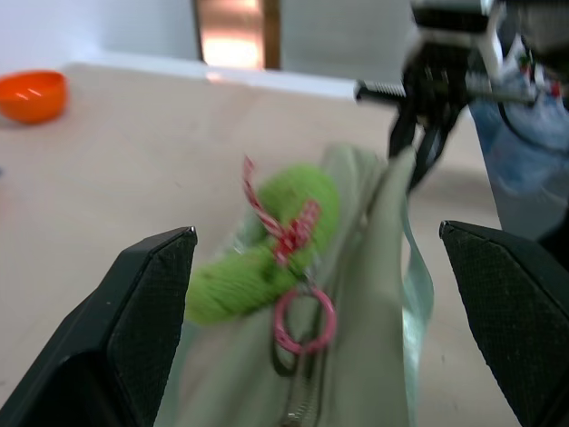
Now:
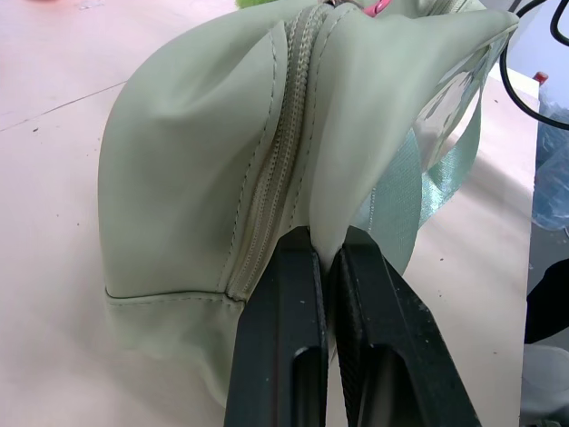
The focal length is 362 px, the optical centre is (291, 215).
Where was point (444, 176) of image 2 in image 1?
[412, 304]
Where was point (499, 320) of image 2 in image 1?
hidden
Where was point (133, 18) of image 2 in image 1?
[68, 195]
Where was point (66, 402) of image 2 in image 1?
out of view
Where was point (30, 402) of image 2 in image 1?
out of view
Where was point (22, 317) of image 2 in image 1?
out of view
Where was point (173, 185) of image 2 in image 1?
out of view
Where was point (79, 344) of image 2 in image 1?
out of view
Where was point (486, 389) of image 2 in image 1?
out of view
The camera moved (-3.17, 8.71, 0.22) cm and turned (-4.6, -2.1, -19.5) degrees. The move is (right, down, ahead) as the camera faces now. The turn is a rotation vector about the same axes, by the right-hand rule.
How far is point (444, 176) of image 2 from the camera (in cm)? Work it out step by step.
Match in image 1: (412, 304)
Lens distortion: small
Without the rotation = (412, 304) rotated by (4.6, 2.1, 19.5) degrees = (392, 312)
Parallax in y = 312 - 176 = 136 px
Pixels from centre = 312 - 215 = 97 px
Depth = (focal length * move down - pixels from centre * move ahead) / parallax = (362 * 8.71 - 97 * 0.22) / 136 = (3153.02 - 21.34) / 136 = 3131.68 / 136 = 23.0 cm
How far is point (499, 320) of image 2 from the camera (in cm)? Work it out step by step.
Match in image 1: hidden, so can't triangulate
Depth by eye: about 25.0 cm
